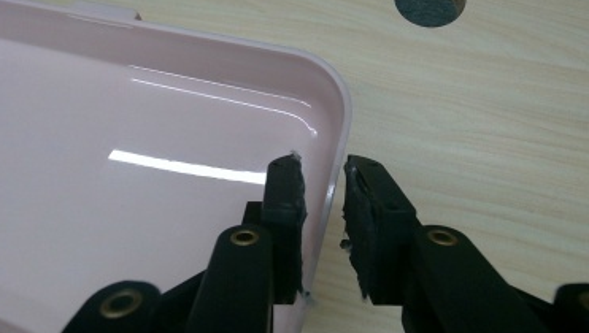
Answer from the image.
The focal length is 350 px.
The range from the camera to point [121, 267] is 18.2 centimetres.
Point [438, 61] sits 23.3 centimetres from the camera.
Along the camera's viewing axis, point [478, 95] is 22.5 centimetres out.
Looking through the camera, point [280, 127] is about 19.2 centimetres away.
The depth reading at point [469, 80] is 22.8 centimetres.
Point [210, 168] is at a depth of 19.1 centimetres.
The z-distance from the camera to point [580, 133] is 21.5 centimetres.
